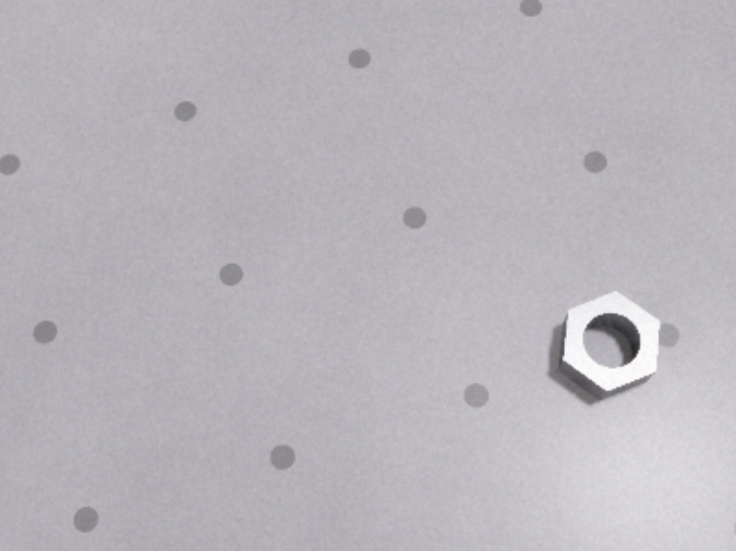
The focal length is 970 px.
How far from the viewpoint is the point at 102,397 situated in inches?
7.18

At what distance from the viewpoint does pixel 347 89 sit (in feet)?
0.657

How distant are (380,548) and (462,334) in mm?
42

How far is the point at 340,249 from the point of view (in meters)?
0.189

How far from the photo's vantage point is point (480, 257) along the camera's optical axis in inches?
7.34

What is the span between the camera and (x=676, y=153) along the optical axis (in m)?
0.191

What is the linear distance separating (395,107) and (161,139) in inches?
1.88

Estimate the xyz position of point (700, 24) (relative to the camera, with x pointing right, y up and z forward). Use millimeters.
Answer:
(68, 51, 200)

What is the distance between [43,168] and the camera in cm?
19.9

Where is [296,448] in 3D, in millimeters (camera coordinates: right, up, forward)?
(-13, -32, 176)

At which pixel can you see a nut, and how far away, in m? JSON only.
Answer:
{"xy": [620, 321], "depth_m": 0.175}

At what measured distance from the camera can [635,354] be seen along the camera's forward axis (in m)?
0.174

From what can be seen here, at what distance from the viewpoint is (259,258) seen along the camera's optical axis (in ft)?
0.621
